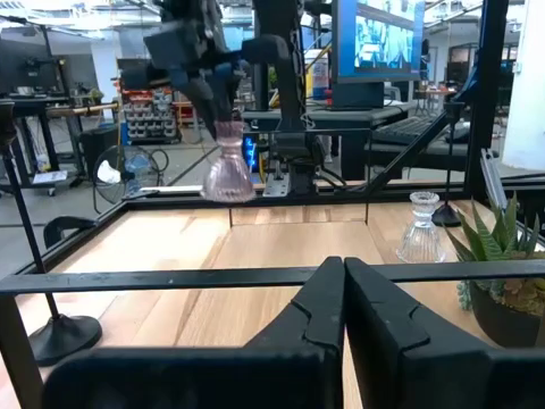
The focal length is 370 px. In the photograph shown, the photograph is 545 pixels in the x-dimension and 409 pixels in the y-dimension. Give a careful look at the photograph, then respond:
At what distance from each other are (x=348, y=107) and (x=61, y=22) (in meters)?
3.885

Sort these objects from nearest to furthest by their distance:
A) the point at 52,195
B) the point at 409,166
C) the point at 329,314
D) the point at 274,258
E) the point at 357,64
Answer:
the point at 329,314, the point at 274,258, the point at 409,166, the point at 357,64, the point at 52,195

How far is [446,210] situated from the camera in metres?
0.637

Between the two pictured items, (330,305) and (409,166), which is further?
(409,166)

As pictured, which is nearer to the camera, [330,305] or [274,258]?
[330,305]

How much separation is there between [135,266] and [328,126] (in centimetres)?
64.2

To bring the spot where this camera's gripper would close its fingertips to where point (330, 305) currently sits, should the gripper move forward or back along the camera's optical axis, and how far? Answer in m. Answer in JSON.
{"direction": "back", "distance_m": 0.035}

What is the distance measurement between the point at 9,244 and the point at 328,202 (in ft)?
9.202

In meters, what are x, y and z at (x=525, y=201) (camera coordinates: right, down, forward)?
(0.513, -0.006, 0.694)

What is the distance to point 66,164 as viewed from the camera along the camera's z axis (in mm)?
3837

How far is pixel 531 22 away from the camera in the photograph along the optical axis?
2972mm

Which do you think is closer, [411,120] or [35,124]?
[411,120]

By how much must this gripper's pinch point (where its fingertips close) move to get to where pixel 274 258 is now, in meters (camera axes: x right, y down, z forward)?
(-0.017, 0.060, 0.440)

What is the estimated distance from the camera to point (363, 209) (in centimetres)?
70.5

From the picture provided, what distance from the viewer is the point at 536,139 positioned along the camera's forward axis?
10.344ft

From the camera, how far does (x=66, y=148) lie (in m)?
3.866

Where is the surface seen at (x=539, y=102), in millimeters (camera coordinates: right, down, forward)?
(2408, -919, 3062)

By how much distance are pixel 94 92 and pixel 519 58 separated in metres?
4.123

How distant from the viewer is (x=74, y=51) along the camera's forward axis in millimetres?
3966

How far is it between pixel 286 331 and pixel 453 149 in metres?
0.853

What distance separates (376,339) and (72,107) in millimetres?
4242

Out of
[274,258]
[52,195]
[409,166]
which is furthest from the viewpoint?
[52,195]

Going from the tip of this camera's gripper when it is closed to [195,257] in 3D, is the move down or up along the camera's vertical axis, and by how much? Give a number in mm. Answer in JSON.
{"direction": "down", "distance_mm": 60}

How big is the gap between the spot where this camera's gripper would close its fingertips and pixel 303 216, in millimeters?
587

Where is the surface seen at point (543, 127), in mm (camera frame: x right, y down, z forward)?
(2468, -702, 3095)

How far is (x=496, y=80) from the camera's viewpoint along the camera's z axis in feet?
2.171

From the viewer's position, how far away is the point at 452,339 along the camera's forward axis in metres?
0.057
